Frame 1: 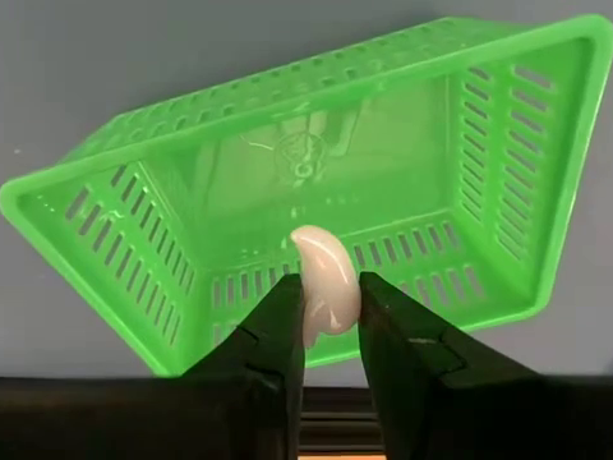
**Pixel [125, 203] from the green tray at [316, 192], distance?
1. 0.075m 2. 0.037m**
1

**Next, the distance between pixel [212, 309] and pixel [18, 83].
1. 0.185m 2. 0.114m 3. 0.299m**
2

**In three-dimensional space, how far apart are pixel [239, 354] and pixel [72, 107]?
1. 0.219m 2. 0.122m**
2

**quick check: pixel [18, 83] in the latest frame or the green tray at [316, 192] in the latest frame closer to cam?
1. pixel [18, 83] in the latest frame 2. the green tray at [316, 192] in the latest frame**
1

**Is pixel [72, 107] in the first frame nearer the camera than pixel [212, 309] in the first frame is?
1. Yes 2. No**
1

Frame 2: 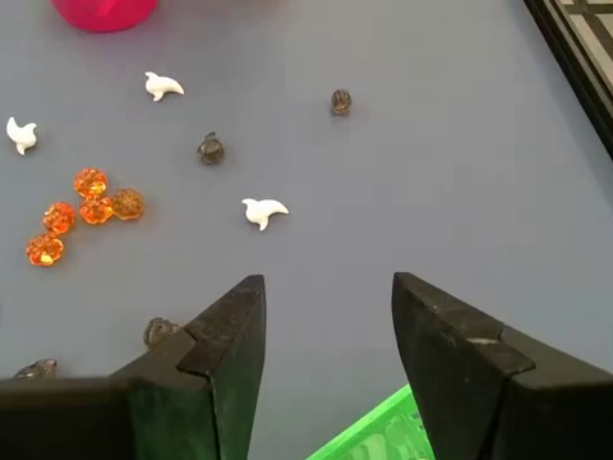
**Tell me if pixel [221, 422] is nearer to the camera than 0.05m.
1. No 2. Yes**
1

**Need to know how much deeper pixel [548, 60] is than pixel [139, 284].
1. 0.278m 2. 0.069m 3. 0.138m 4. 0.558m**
3

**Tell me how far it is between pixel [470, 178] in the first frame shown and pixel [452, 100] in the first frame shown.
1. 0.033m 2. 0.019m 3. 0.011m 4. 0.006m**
1

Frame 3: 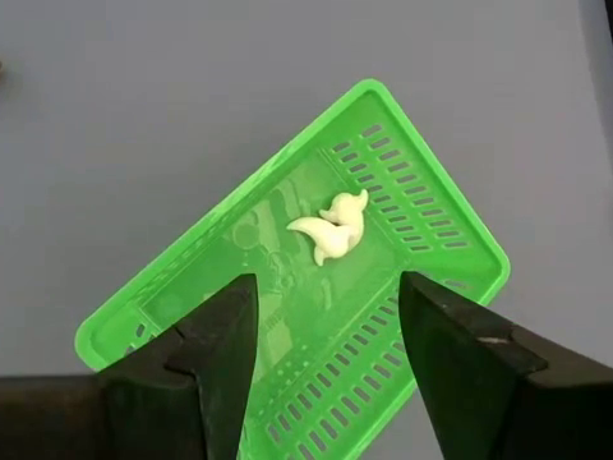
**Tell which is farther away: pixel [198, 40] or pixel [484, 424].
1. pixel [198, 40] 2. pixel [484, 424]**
1

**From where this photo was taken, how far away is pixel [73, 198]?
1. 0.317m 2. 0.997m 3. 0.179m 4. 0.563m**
3

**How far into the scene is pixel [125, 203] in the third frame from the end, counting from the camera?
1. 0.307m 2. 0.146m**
2

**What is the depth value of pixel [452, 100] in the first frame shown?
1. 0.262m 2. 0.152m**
2

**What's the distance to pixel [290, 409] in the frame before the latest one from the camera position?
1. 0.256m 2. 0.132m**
1

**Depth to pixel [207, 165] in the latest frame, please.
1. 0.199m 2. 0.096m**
1

